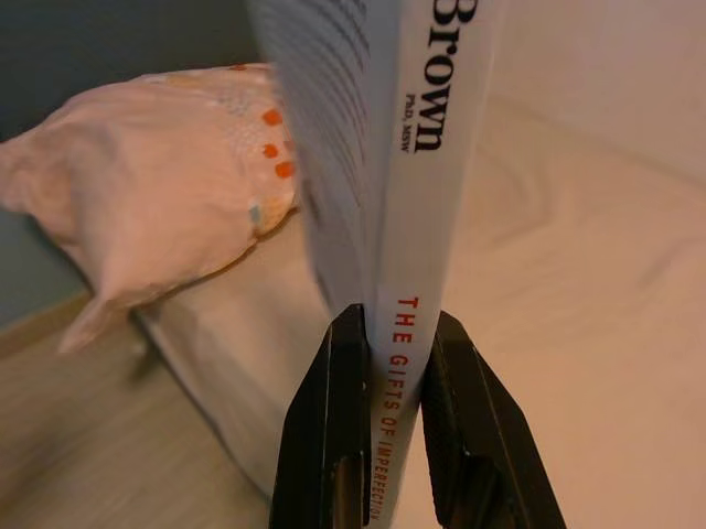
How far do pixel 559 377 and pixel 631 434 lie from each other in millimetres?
82

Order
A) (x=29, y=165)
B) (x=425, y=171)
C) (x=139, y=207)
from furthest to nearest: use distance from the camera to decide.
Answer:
(x=29, y=165), (x=139, y=207), (x=425, y=171)

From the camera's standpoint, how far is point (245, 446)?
1.848 feet

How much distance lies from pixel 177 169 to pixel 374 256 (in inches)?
22.22

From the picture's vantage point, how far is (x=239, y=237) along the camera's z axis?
0.60m

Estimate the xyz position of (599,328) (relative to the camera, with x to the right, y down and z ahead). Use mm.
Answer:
(299, 84, 552)

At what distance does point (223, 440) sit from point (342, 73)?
0.64 m

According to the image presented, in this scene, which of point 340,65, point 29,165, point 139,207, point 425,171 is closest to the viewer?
point 425,171

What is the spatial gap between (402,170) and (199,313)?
0.54m

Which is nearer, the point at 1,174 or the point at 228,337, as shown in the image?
the point at 228,337

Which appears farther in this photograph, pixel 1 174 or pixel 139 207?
pixel 1 174

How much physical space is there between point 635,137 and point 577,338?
21.81 inches

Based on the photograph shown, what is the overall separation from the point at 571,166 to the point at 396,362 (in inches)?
34.43

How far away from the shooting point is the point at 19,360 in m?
0.94

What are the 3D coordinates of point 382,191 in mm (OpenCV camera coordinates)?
(4, -10, 65)

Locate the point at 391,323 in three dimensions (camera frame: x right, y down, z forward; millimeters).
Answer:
(6, 11, 76)

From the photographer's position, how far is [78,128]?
2.008 ft

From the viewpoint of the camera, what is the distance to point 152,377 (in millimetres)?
944

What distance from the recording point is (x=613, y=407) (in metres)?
0.48

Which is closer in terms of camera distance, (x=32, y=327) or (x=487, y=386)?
(x=487, y=386)

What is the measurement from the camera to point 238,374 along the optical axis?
514mm

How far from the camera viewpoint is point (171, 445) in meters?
0.86

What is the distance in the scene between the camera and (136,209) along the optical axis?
0.54 m
